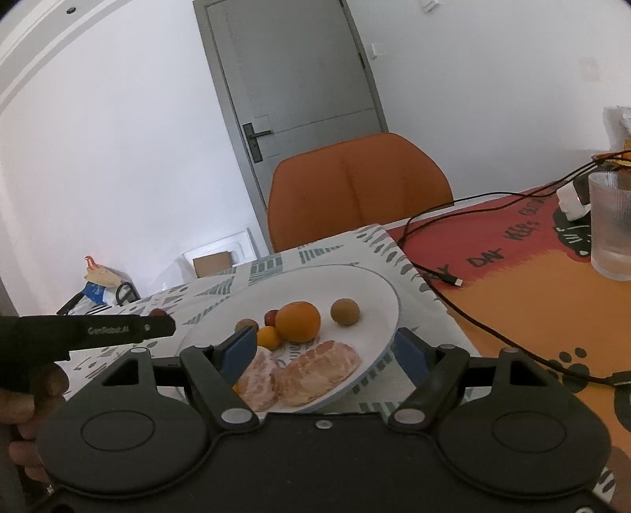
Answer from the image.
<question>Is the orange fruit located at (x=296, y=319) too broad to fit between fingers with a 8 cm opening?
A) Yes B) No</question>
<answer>B</answer>
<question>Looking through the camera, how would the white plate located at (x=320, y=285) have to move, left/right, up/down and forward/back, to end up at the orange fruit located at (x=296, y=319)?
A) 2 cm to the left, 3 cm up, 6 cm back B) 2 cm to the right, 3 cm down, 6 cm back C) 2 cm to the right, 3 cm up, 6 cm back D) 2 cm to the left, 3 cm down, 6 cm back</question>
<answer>D</answer>
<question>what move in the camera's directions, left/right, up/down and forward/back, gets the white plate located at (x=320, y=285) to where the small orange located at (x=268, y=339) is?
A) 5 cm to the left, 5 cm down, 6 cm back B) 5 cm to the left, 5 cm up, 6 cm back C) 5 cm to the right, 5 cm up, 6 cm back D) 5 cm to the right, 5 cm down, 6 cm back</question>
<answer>A</answer>
